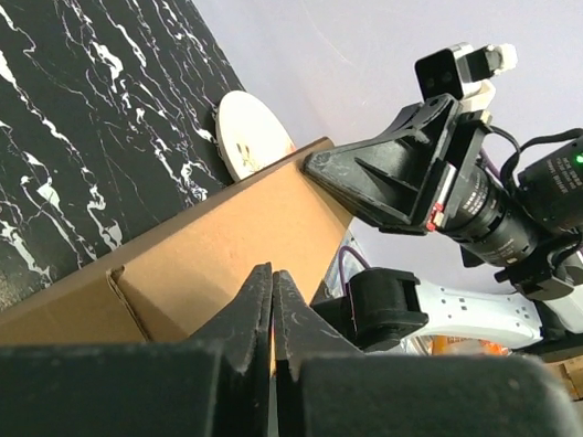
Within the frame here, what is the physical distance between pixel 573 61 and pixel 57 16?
0.66 meters

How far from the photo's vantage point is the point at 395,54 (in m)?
0.67

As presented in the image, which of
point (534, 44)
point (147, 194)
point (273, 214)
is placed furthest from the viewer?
point (534, 44)

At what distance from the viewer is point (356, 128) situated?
73.9 centimetres

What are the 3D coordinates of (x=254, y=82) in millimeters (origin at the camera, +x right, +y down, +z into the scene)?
(-64, -236, 746)

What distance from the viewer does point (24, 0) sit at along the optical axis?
1.234 feet

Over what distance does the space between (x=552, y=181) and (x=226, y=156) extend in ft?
1.19

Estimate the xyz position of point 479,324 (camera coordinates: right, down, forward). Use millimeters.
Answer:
(225, 128, 518)

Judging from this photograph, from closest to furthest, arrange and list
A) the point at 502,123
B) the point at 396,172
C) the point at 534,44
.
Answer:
the point at 396,172
the point at 534,44
the point at 502,123

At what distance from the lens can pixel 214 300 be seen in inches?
6.32

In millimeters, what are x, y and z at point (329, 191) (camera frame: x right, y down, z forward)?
(25, -18, 290)

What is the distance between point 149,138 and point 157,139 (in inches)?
0.44

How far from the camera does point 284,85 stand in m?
0.74

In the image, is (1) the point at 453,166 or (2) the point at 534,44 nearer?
(1) the point at 453,166

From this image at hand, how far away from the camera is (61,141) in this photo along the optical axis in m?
0.35

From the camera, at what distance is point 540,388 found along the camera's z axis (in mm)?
38

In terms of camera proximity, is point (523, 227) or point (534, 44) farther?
point (534, 44)

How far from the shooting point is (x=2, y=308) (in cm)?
26.7

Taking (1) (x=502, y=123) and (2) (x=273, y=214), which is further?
(1) (x=502, y=123)

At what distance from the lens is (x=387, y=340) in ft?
1.53

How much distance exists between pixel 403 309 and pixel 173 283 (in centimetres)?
37.5

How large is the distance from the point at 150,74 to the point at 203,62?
13.4cm

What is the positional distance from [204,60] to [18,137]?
346 mm
